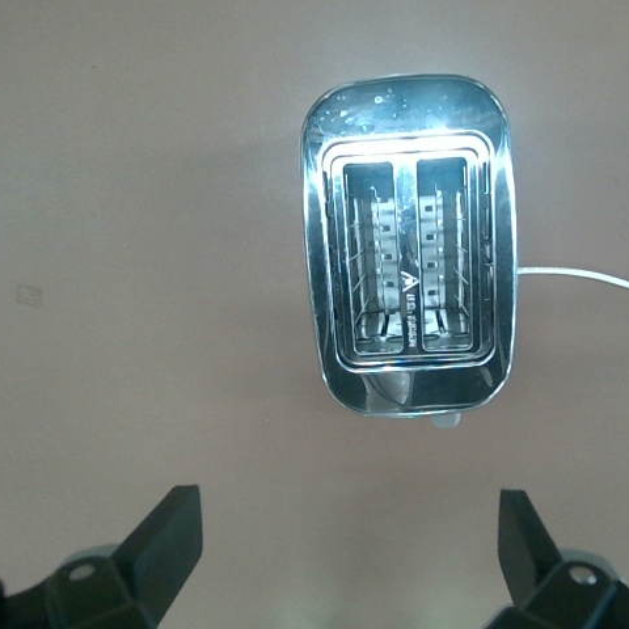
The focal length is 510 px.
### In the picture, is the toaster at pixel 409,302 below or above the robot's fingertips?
The toaster at pixel 409,302 appears above the robot's fingertips in the picture.

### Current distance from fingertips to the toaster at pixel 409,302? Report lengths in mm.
Distance is 227 mm.

